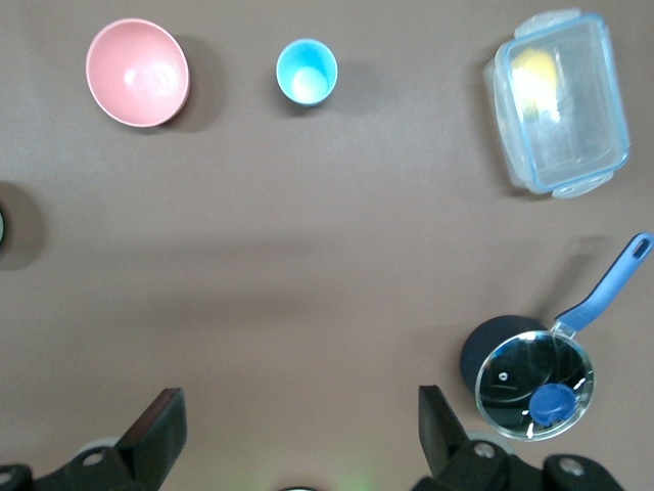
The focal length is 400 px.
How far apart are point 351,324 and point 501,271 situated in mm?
252

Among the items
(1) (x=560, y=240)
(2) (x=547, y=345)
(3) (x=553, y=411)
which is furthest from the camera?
(1) (x=560, y=240)

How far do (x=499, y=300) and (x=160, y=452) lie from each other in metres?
0.599

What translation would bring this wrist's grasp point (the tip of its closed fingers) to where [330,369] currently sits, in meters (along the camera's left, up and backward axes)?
(-0.012, -0.142, -0.485)

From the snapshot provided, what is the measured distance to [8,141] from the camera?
1.923 feet

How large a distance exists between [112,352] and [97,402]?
0.316 feet

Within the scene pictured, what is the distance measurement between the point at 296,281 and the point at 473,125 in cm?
35.6

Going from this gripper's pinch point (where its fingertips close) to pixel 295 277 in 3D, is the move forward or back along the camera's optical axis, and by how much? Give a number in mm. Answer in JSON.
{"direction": "forward", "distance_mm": 457}

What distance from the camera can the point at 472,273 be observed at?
62.2 centimetres

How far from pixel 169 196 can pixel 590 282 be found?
673 mm

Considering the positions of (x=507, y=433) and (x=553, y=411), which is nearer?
(x=553, y=411)

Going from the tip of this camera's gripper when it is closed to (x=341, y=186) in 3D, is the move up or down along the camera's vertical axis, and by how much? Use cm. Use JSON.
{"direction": "up", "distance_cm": 15.1}

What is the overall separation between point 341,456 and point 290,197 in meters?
0.450

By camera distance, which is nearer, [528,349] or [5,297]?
[528,349]

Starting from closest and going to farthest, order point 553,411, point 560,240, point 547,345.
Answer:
1. point 553,411
2. point 547,345
3. point 560,240

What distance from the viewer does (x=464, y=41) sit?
0.562 metres

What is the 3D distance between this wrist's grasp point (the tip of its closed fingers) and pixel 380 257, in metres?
0.463

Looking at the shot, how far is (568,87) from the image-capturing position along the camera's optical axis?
52.1 centimetres

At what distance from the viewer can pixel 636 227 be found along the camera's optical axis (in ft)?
1.995

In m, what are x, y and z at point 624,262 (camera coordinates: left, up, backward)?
(-0.390, -0.020, -0.516)

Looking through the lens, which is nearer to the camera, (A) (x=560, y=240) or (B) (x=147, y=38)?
(B) (x=147, y=38)

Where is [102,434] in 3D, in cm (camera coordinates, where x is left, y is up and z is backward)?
(38.7, -31.9, -66.8)

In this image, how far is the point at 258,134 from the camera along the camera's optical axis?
0.585 meters

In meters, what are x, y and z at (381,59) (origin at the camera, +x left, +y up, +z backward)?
(-0.075, 0.269, -0.567)

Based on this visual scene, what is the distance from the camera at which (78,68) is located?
56.8cm

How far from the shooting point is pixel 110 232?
2.002 ft

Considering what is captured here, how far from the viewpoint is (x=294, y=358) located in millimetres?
645
